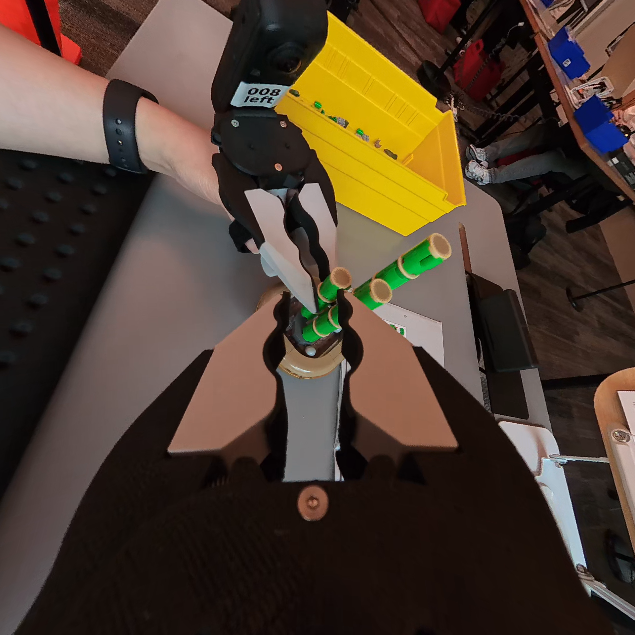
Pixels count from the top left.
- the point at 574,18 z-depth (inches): 103
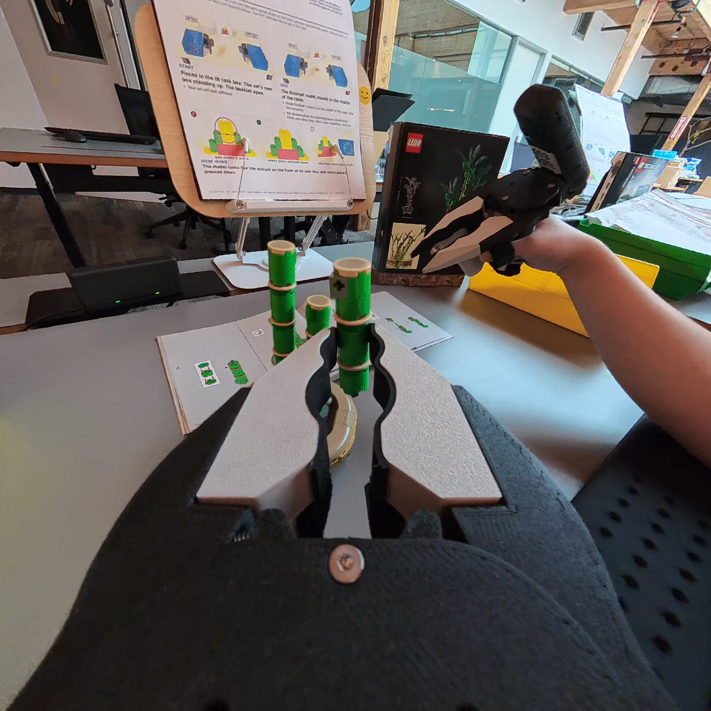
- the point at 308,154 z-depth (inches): 19
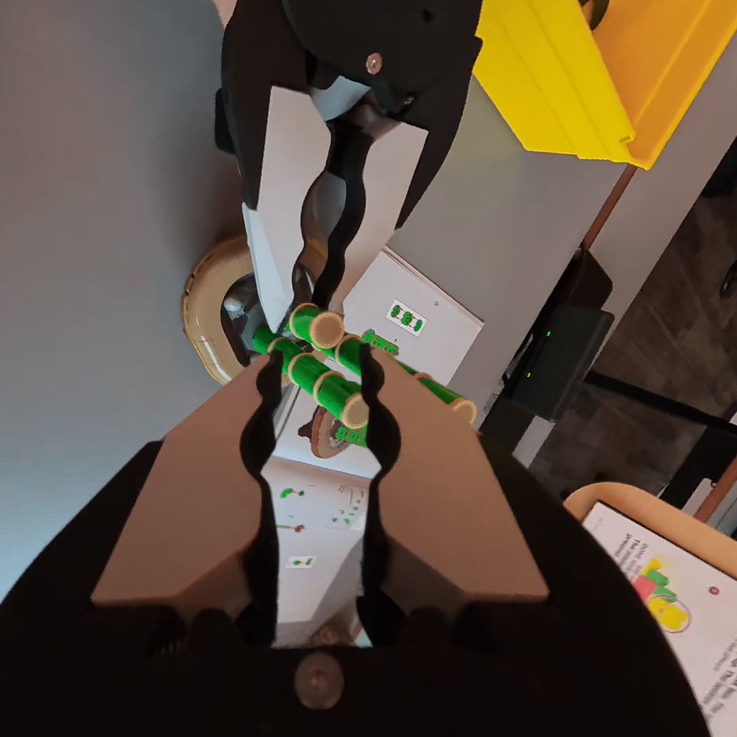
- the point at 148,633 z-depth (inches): 2
